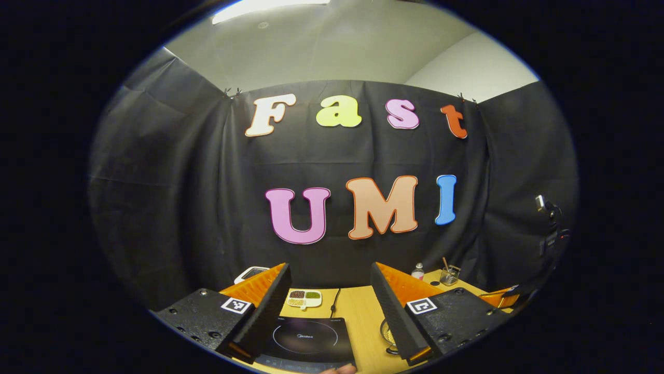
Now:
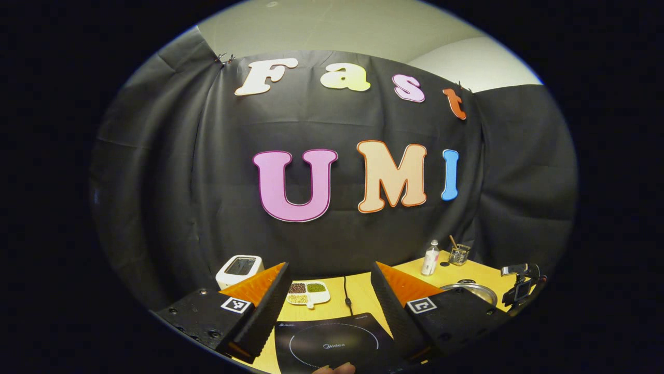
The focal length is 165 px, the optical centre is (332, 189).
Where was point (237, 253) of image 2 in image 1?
[254, 265]
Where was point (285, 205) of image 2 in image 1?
[291, 231]
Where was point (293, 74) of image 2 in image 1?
[293, 112]
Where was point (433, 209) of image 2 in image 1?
[427, 233]
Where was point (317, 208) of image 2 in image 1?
[316, 234]
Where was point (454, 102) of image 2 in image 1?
[453, 120]
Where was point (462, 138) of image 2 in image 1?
[463, 158]
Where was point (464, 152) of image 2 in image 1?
[463, 174]
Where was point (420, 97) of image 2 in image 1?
[414, 123]
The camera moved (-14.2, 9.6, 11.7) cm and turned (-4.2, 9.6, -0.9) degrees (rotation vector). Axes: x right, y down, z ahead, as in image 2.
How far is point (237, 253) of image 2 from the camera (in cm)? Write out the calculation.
Same point in image 1: (254, 265)
Lens distortion: too large to triangulate
Depth ≈ 56.3 cm
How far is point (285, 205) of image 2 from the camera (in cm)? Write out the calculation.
Same point in image 1: (291, 231)
Lens distortion: too large to triangulate
Depth ≈ 58.6 cm
